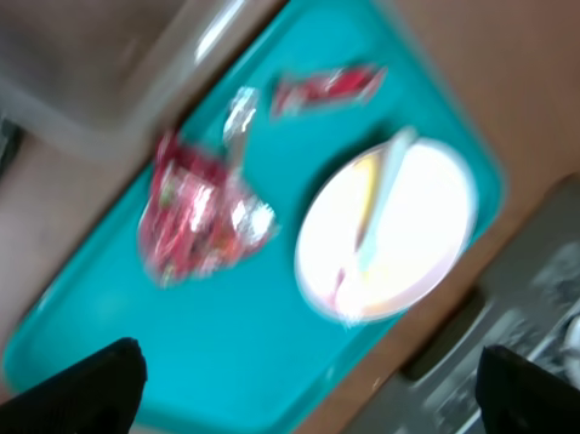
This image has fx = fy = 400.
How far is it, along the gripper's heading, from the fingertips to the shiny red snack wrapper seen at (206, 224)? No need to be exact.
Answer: 0.19 m
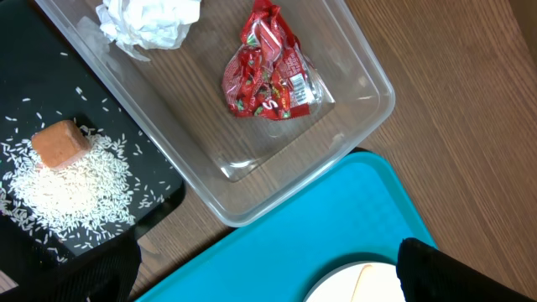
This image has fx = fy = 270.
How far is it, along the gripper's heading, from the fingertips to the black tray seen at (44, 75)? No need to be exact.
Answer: 0.21 m
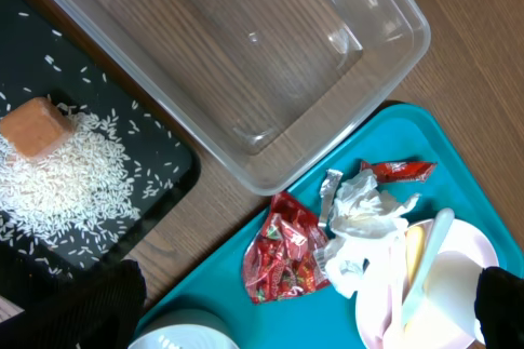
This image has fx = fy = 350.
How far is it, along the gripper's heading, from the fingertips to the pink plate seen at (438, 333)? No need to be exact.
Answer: 0.22 m
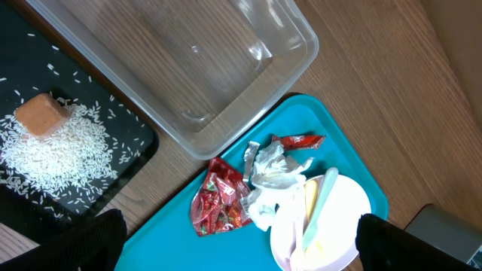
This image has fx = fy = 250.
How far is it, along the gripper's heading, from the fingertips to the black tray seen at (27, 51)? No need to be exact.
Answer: 0.22 m
